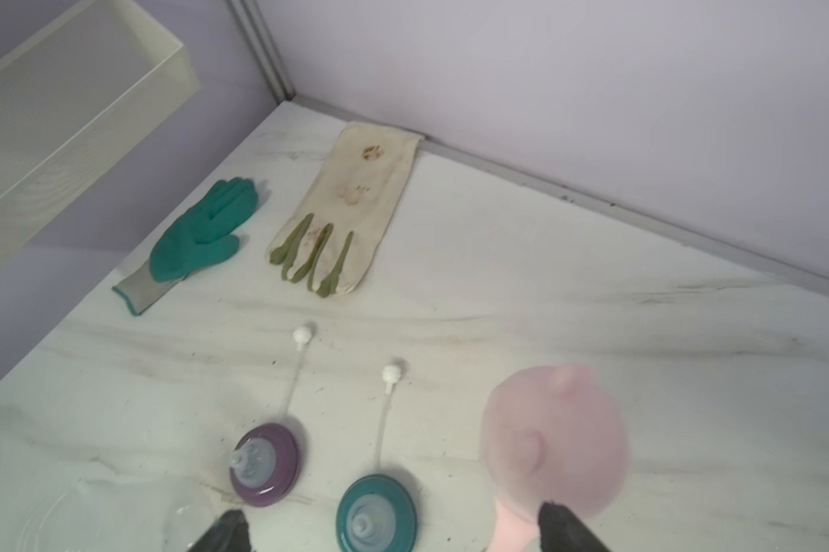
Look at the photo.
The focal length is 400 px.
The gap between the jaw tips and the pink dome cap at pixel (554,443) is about 9 cm.
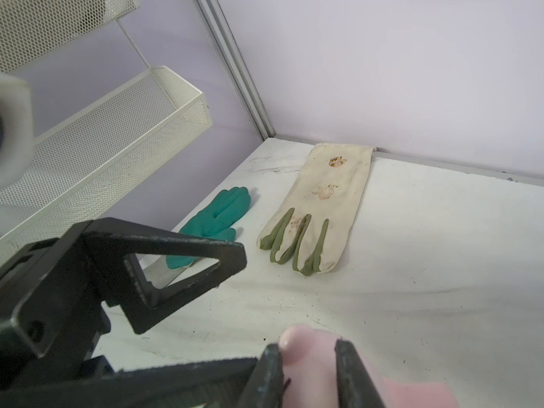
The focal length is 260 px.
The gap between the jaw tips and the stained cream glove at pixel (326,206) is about 32 cm.
